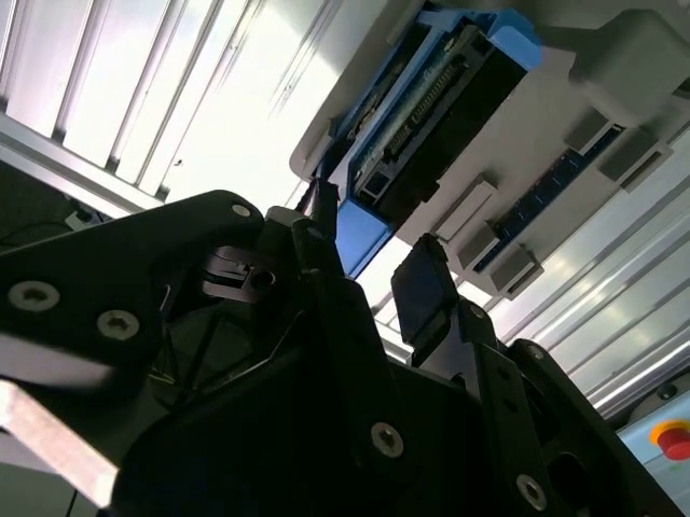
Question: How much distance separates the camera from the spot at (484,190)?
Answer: 29.9 cm.

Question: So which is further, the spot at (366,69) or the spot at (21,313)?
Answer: The spot at (366,69).

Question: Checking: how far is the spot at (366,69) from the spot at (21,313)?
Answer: 25.6 cm.

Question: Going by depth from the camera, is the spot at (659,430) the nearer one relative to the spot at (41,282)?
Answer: No.

